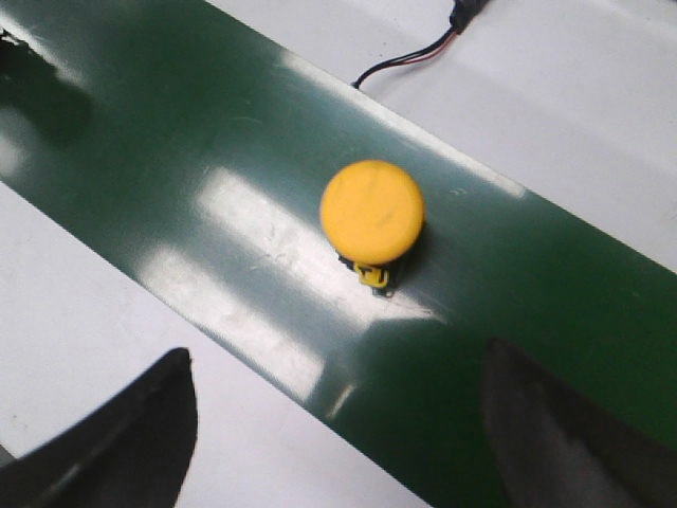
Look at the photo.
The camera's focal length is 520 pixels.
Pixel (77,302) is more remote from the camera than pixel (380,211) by 0.162 metres.
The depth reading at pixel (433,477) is 0.236 metres.
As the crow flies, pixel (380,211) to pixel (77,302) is 0.256 metres.
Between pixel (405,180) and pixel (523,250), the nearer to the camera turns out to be pixel (405,180).
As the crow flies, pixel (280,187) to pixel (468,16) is 0.184 metres.
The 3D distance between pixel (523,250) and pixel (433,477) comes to 0.112 metres.
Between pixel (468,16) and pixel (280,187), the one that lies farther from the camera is pixel (468,16).
